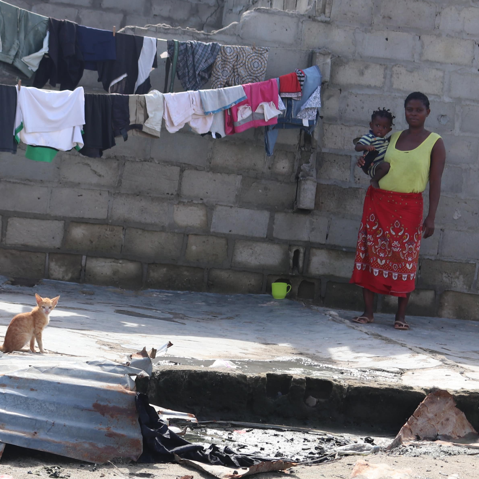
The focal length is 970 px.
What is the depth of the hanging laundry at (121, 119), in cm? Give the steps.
Opposite edges: (121, 93), (122, 140)
Real size ≈ 39.0 cm
Apparent size = √((122 - 121)² + (140 - 93)²) = 47 px
Depth = focal length × real size / apparent size = 970 × 39.0 / 47 = 804.9 cm
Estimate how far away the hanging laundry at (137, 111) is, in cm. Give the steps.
Opposite edges: (137, 94), (138, 128)
Real size ≈ 29.1 cm
Apparent size = √((138 - 137)² + (128 - 94)²) = 34 px
Depth = focal length × real size / apparent size = 970 × 29.1 / 34 = 830.2 cm
